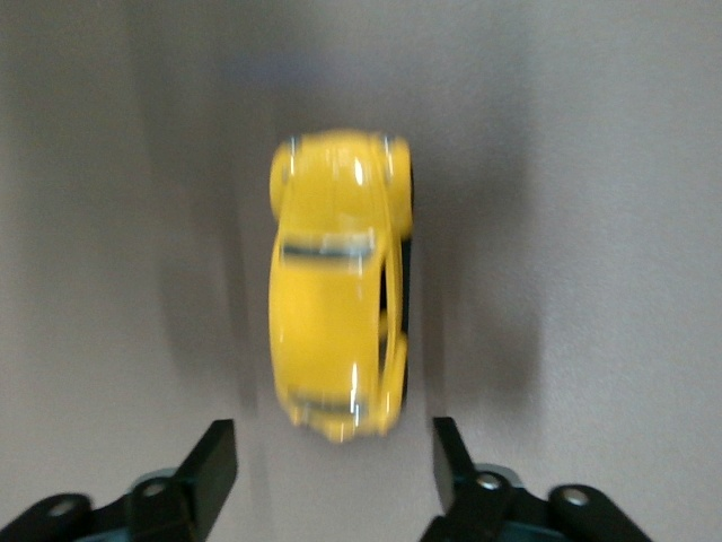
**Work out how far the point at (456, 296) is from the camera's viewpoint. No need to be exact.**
about 16 centimetres

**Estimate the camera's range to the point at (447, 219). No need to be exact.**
about 15 centimetres

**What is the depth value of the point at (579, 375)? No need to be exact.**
about 15 centimetres

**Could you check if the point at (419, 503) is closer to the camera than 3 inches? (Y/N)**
N

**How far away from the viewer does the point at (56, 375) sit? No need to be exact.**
about 19 centimetres

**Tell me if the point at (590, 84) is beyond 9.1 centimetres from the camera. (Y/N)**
Y

